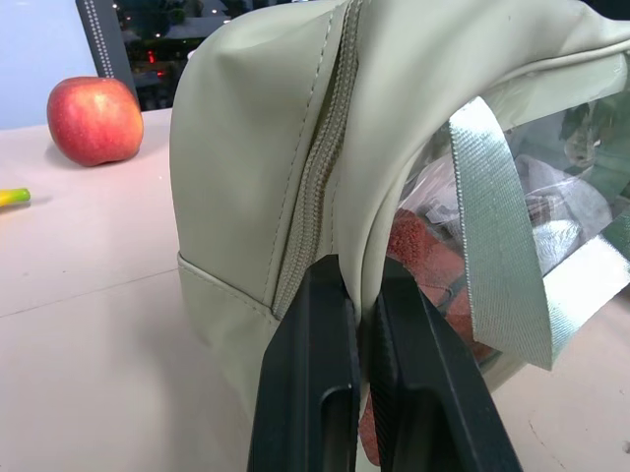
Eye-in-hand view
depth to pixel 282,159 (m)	0.105
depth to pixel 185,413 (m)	0.176
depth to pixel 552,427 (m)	0.173
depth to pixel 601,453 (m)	0.164
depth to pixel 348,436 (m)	0.063
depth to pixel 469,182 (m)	0.093
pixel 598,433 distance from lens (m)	0.172
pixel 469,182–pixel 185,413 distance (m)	0.158
